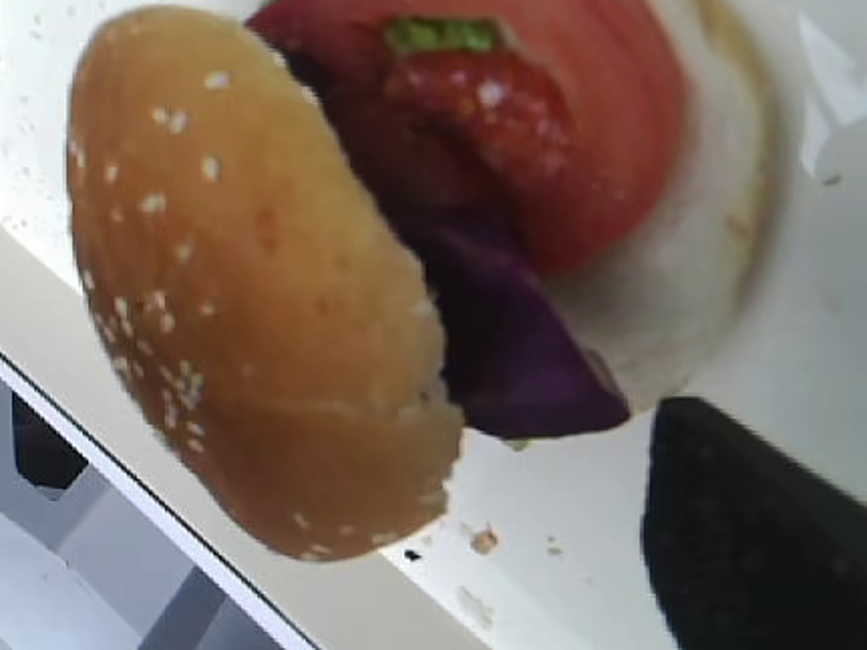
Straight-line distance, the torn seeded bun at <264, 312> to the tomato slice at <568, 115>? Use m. 0.051m.
